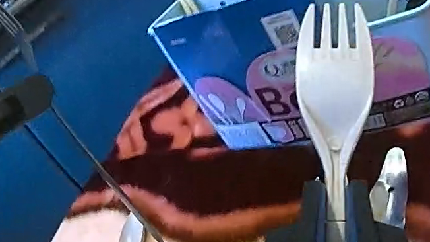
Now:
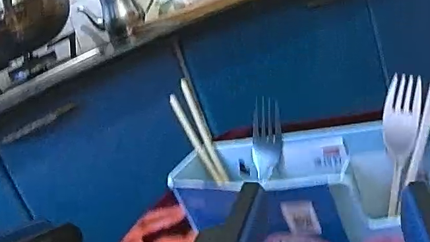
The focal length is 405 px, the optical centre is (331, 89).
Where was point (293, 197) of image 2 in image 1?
[272, 9]
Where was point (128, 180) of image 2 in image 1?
[125, 78]
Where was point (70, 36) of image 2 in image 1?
out of view
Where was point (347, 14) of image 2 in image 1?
out of view
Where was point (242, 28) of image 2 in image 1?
out of view
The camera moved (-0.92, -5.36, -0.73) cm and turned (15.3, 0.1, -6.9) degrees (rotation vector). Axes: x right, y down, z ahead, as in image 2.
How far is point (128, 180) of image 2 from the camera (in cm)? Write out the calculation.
Match in image 1: (125, 78)
Lens distortion: too large to triangulate
Depth by eye ≈ 64.5 cm
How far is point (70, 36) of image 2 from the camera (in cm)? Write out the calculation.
Match in image 1: out of view, so can't triangulate
Depth by eye ≈ 78.0 cm
